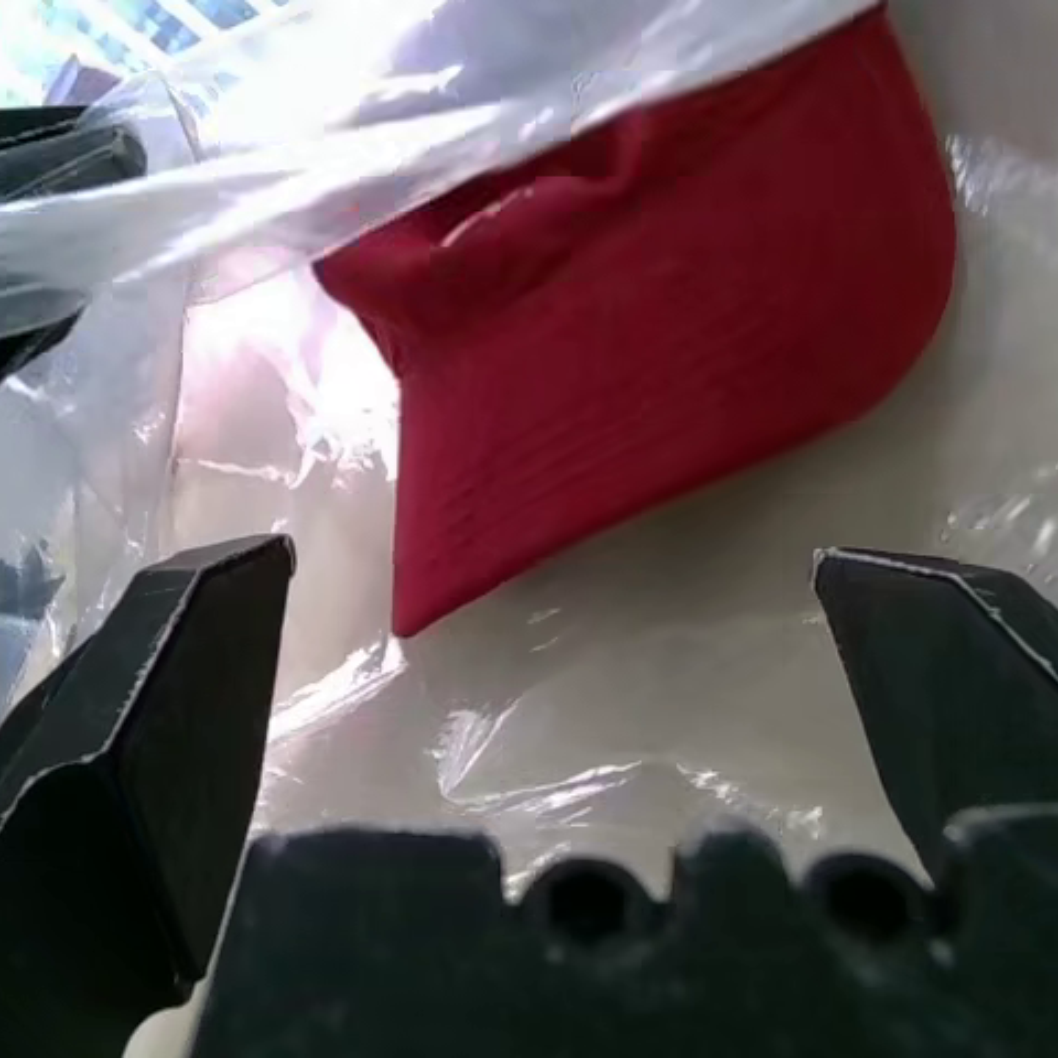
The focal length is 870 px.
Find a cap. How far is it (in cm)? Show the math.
Pixel: (677, 309)
Edge pixels: (399, 429), (945, 161)
Apparent size = sqrt((945 - 399)^2 + (429 - 161)^2) = 608 px
Actual size ≈ 11.6 cm
Depth = focal length * actual size / apparent size = 870 * 11.6 / 608 = 16.6 cm
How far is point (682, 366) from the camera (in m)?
0.15
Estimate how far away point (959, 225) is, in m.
0.14
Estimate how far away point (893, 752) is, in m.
0.09
